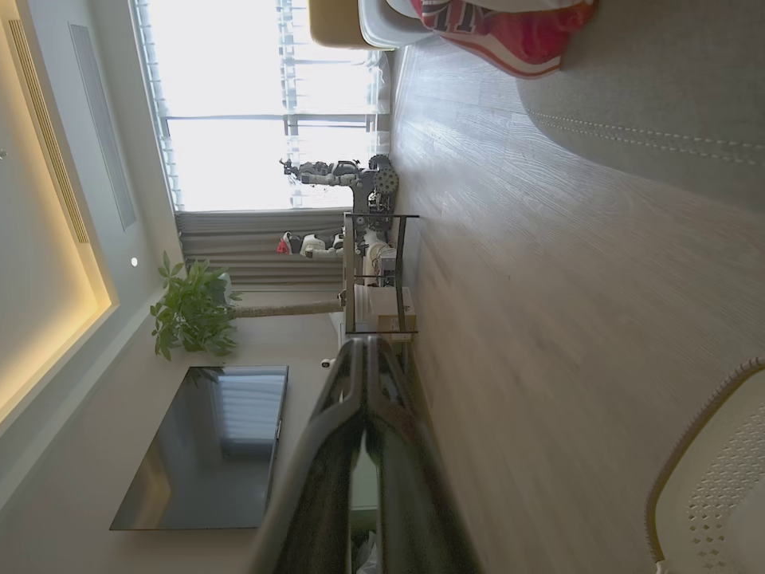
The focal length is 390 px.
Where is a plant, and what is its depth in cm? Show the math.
Pixel: (192, 312)
Edge pixels: (190, 351), (198, 260)
Apparent size = √((198 − 190)² + (351 − 260)²) = 91 px
Real size ≈ 87.5 cm
Distance from the camera = focal length × real size / apparent size = 390 × 87.5 / 91 = 375.0 cm
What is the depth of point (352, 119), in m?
3.691
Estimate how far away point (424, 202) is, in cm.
224.9
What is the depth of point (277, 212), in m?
3.932
